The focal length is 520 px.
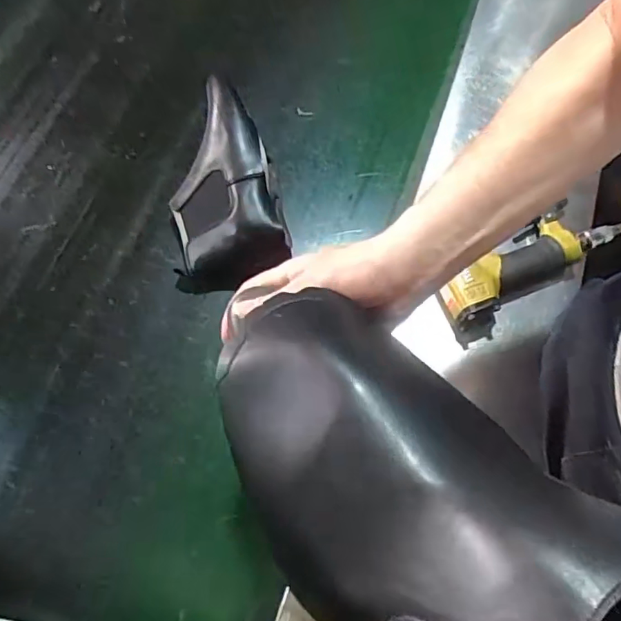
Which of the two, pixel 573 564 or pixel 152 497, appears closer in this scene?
pixel 573 564

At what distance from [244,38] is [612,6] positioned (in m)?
0.892

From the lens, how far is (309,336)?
30.6cm

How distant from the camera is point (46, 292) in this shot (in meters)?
0.669

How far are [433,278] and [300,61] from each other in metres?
0.931

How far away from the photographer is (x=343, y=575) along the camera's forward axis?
10.11 inches

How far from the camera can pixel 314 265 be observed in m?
0.357

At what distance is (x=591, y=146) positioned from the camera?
358mm

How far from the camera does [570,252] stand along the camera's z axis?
2.022ft

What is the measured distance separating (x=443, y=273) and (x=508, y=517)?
0.181 m

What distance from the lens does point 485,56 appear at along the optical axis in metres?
0.799

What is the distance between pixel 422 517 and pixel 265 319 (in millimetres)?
141

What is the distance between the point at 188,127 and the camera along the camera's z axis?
76.0 cm

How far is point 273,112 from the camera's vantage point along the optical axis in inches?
30.61

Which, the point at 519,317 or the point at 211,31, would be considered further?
the point at 211,31

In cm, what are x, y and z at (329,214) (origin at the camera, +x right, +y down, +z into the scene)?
(2.6, -13.1, 71.3)

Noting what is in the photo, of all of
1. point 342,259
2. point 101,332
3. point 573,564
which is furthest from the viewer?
point 101,332

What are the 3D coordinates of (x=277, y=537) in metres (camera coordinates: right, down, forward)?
(-0.018, 0.119, 0.274)

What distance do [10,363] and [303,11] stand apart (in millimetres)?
835

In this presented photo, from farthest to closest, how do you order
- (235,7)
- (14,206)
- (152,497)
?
(235,7)
(14,206)
(152,497)

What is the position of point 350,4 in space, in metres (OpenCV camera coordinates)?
(0.077, -0.582, 0.997)

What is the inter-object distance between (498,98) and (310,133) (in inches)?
10.82
